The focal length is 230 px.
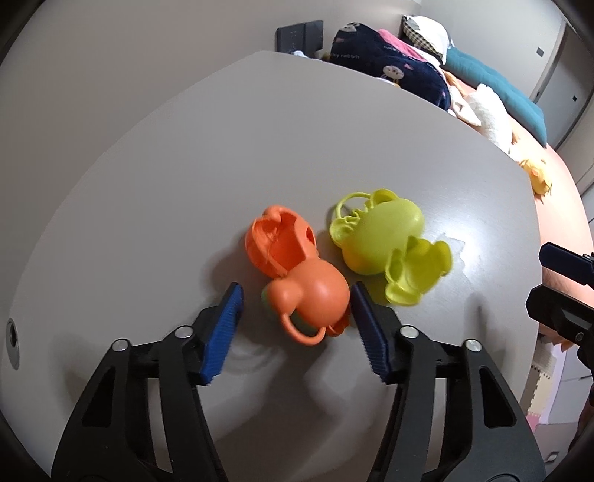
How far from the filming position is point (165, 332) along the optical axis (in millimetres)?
113

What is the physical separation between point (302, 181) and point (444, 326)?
0.144 m

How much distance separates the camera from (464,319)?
122mm

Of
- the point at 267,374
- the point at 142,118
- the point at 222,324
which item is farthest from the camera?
the point at 142,118

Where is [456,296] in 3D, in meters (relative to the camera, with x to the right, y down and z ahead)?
(0.111, 0.042, 0.130)

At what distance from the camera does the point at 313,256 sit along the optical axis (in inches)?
4.40

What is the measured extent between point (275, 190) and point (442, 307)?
0.143 m

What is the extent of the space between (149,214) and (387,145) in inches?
8.41

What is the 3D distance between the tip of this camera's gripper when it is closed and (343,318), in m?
0.034

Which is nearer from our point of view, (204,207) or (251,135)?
(204,207)

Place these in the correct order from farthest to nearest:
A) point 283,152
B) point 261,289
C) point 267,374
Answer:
point 283,152
point 261,289
point 267,374

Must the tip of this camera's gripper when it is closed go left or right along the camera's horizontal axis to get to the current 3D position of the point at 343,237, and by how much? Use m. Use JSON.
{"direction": "right", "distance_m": 0.027}

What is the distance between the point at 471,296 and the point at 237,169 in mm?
205

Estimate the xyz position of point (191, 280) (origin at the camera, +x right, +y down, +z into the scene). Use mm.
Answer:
(-66, 27, 129)

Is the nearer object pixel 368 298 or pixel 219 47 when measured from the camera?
pixel 368 298

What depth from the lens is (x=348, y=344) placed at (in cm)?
11.7

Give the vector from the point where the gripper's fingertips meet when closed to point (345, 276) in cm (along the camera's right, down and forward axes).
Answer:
(2.9, -1.1, 0.4)

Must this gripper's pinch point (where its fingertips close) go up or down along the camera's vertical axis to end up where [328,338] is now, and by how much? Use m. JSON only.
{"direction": "down", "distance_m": 0.022}

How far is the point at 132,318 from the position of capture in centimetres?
11.4

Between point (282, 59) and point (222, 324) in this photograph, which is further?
point (282, 59)

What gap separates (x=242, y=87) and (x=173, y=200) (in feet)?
0.573

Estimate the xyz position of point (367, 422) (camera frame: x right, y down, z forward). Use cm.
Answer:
(4.0, 10.7, 9.5)

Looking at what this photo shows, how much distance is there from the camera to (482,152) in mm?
209

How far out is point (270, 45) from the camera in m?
0.312

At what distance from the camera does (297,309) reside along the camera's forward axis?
0.308 feet

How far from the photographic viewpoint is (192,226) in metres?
0.146

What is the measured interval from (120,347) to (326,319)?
8.6 centimetres
